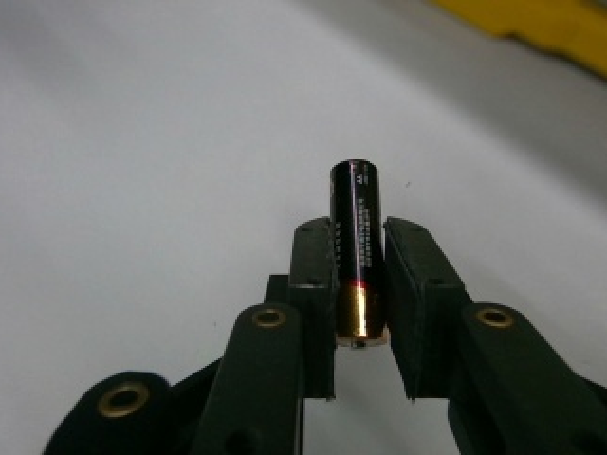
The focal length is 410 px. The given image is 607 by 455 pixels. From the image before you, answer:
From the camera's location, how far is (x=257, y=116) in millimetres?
178

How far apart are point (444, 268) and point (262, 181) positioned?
0.317 ft

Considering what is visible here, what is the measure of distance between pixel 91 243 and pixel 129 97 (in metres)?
0.076

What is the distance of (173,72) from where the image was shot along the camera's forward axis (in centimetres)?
19.7

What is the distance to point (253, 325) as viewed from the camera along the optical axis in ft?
0.222

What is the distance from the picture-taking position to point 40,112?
0.623 ft

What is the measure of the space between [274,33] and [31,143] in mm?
121

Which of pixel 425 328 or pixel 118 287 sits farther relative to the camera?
pixel 118 287

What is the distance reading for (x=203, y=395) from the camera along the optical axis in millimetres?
66

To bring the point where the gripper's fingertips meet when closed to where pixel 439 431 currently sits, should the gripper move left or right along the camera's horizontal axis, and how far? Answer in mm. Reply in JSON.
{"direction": "right", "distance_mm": 23}

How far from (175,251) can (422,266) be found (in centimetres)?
9.7

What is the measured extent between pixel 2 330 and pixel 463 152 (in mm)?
174

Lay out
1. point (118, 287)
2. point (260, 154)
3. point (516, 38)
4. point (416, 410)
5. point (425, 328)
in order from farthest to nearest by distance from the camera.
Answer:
point (516, 38), point (260, 154), point (118, 287), point (416, 410), point (425, 328)

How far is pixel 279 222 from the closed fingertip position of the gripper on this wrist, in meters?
0.045

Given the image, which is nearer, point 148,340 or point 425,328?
point 425,328

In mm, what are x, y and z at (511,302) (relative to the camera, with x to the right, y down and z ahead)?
(66, 24, 128)

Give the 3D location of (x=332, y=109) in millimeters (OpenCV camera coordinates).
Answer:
(13, -51, 177)

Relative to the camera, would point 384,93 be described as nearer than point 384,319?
No

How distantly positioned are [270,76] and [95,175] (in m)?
0.086

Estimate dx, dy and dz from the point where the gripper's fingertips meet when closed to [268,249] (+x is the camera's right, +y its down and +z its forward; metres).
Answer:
(-0.026, 0.001, 0.033)

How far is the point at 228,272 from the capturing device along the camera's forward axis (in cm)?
14.1

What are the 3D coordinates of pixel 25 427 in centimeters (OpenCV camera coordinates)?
(-7.9, 5.7, 12.1)

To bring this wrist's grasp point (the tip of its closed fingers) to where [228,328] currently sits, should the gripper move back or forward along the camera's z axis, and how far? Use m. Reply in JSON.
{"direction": "forward", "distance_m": 0.019}

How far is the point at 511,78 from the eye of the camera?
178 millimetres

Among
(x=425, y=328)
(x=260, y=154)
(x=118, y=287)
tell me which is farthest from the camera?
(x=260, y=154)

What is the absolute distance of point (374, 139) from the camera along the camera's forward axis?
166mm

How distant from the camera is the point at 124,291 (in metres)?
0.141
